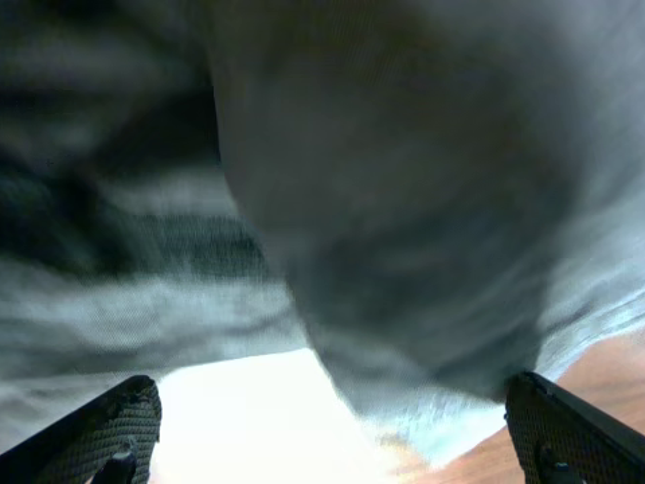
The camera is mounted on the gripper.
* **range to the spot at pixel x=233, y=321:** 15 cm
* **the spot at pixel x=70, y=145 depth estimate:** 11 cm
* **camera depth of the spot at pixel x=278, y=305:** 15 cm
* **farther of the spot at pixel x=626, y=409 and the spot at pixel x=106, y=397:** the spot at pixel x=626, y=409
